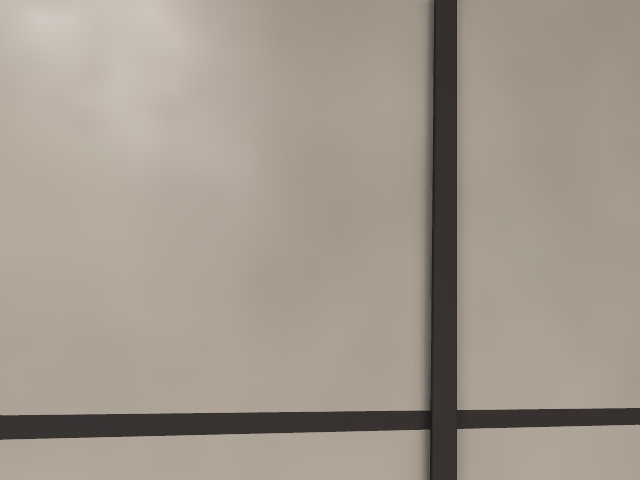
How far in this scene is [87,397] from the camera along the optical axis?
0.230 m

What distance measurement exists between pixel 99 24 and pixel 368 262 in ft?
0.739

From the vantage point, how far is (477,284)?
0.978ft

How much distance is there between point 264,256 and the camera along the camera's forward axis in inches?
10.39

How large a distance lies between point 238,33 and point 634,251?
34.5 centimetres

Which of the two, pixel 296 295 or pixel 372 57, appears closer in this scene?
pixel 296 295

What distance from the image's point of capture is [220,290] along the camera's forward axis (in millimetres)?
254

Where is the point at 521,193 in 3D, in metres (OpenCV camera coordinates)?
(0.153, -0.035, 0.318)

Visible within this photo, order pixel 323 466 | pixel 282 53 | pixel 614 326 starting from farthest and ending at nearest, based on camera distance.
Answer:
pixel 614 326 > pixel 282 53 > pixel 323 466

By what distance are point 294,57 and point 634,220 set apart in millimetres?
300

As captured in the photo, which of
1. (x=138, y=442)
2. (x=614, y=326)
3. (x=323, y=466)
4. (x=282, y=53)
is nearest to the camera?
(x=138, y=442)

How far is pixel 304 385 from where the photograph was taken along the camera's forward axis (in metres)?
0.259

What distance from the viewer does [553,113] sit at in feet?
1.102

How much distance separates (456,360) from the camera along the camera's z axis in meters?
0.278

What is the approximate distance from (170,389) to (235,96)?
18.5 cm

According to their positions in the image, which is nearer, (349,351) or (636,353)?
(349,351)

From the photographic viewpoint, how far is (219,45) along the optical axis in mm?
275

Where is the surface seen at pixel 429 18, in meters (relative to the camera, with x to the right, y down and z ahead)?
(0.083, -0.169, 0.319)

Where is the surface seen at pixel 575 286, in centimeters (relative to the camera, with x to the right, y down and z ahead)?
(19.4, 3.5, 31.8)

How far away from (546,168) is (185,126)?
269 mm

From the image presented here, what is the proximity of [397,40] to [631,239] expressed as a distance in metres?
0.245

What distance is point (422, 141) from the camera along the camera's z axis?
0.994 ft

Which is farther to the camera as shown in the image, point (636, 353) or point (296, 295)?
point (636, 353)
